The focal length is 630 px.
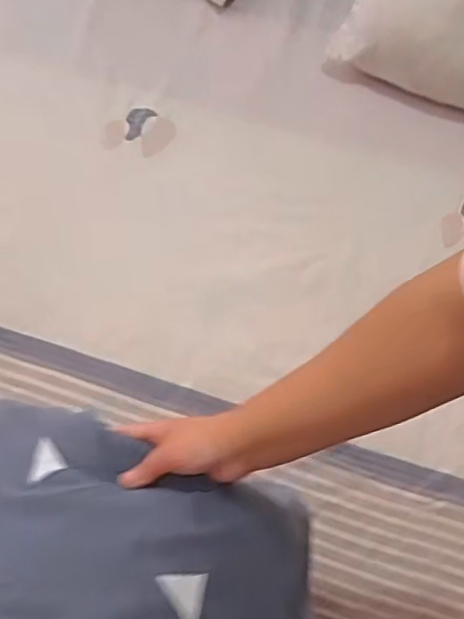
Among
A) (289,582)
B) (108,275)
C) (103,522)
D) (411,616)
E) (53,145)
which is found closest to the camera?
(103,522)

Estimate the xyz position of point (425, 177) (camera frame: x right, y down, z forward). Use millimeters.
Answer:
(311, -212, 1009)

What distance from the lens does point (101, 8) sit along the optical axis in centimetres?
135.9

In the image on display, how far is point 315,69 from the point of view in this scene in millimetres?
1124

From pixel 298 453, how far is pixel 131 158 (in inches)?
27.82

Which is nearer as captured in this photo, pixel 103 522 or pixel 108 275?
pixel 103 522

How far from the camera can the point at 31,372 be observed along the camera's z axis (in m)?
0.95

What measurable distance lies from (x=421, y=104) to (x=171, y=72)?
44.4 centimetres

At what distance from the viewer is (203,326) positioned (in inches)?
36.88

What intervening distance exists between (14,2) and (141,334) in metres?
0.83

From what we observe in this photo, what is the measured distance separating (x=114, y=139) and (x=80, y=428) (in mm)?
639

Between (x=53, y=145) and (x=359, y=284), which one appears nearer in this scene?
(x=359, y=284)

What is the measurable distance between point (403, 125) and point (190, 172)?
360 millimetres

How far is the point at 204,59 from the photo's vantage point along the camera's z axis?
1.18 meters

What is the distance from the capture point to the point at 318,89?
3.650 feet

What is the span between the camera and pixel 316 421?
1.678 ft

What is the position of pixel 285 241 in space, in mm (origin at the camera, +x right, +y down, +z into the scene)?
(86, -104, 1001)

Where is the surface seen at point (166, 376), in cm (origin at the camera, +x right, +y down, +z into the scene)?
(-9.0, 9.6, 91.3)

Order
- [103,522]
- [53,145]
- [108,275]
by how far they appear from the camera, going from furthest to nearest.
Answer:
[53,145]
[108,275]
[103,522]

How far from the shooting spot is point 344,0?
118.5 cm

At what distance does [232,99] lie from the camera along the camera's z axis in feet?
3.66

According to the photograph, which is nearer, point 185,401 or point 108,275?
point 185,401

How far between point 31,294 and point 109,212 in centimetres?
17.6
